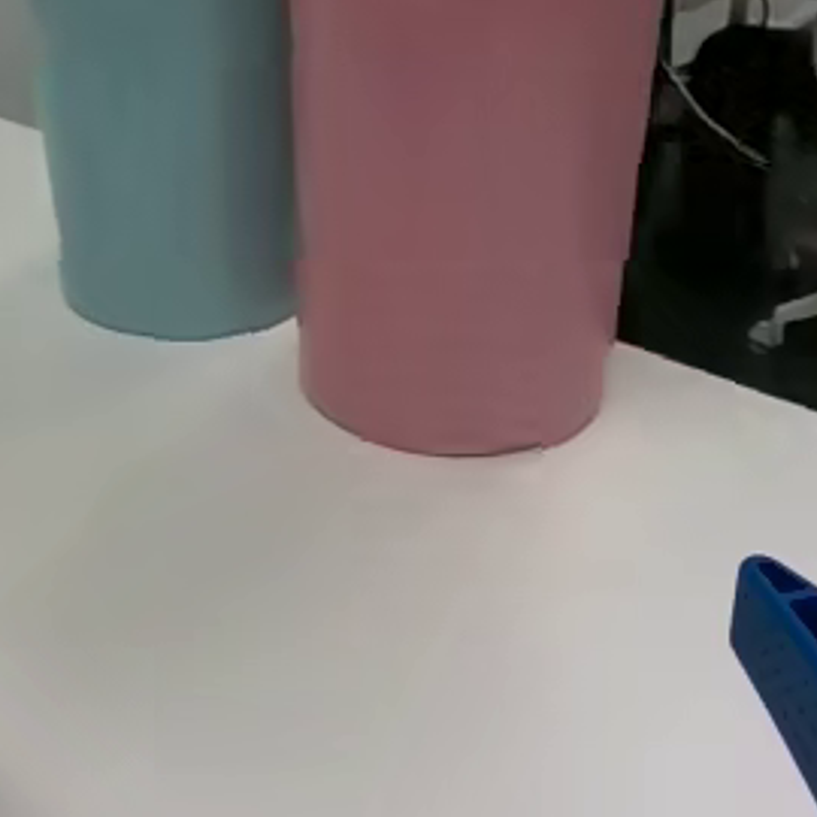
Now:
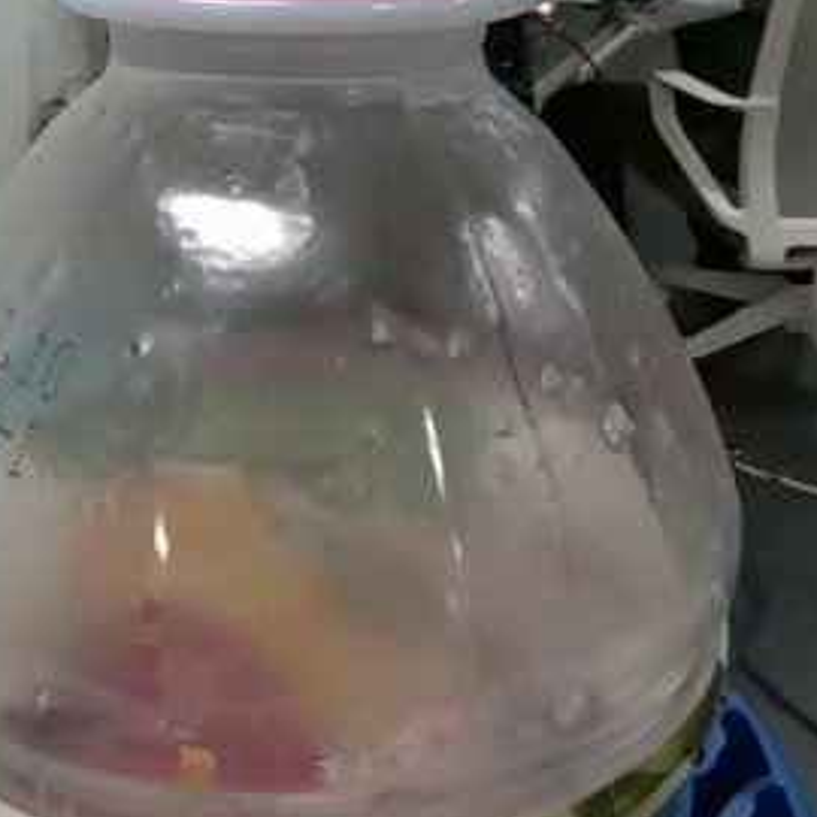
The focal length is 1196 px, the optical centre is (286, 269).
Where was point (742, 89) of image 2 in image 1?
out of view
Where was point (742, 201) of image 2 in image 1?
out of view
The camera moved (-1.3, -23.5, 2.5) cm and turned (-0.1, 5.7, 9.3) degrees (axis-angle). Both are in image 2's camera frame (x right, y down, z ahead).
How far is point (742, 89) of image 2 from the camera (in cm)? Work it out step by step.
Same point in image 1: out of view, so can't triangulate
Estimated depth ≈ 214.3 cm
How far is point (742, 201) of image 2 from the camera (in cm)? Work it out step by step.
Same point in image 1: out of view, so can't triangulate
Estimated depth ≈ 206.7 cm
